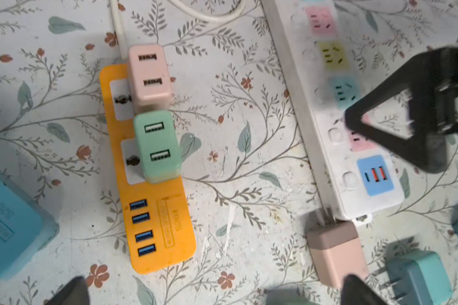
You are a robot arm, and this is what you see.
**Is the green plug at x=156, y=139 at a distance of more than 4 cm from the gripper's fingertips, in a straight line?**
yes

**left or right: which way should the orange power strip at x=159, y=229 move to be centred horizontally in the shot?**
right

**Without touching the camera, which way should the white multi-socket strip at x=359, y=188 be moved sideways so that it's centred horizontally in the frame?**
left

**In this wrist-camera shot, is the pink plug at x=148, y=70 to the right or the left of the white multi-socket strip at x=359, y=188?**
left

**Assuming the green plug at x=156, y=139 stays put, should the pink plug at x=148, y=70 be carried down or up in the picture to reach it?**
down

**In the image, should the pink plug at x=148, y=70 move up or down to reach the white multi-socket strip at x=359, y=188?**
down

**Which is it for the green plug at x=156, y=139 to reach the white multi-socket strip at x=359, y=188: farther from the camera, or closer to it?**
farther

